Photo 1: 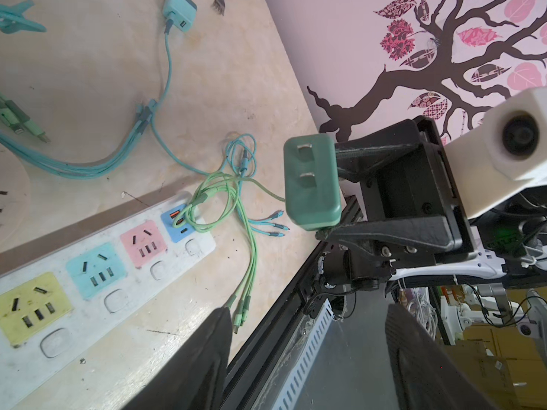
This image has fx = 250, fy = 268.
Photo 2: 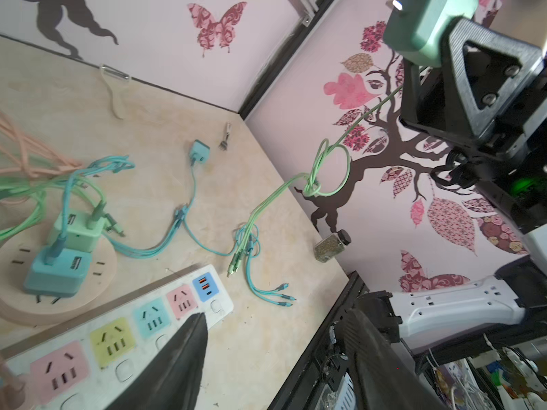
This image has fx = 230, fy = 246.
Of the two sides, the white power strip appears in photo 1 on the left.
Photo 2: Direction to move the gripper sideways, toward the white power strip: left.
